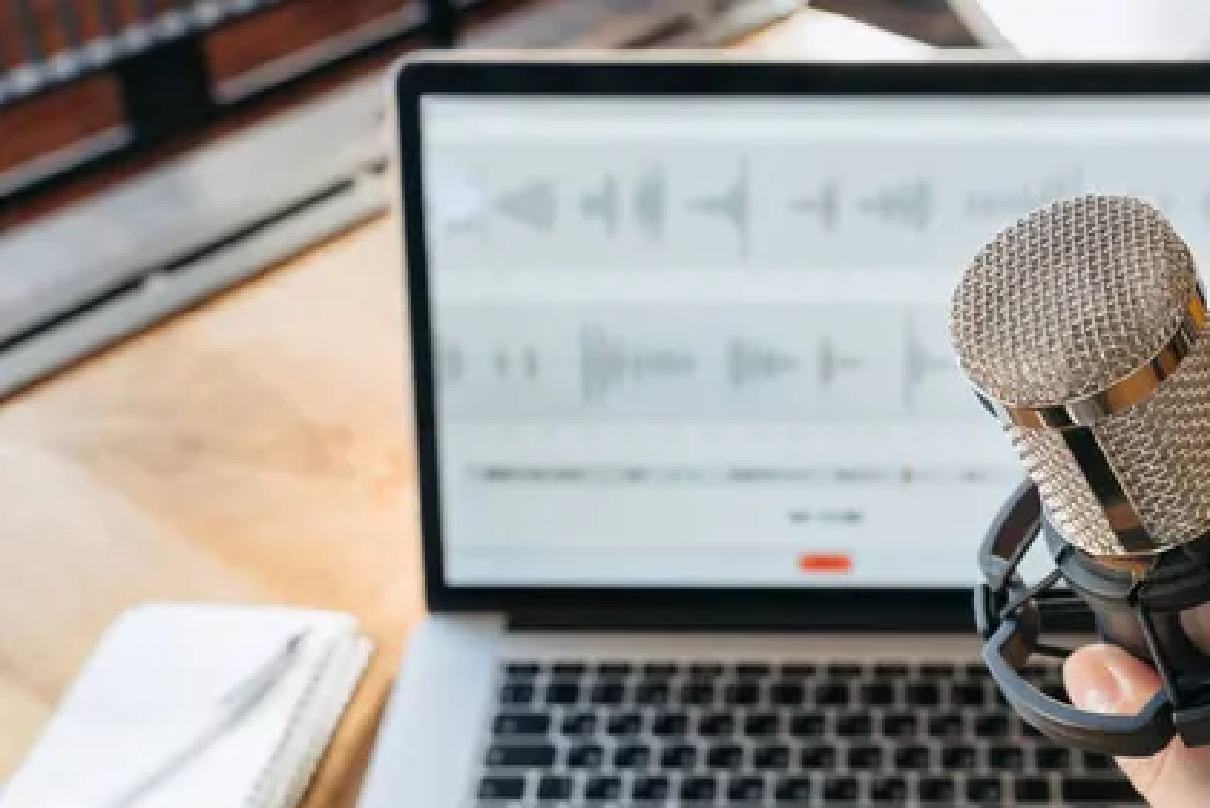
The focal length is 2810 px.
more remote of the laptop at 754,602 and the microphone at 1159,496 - The laptop.
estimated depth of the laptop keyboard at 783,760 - 1.030 metres.
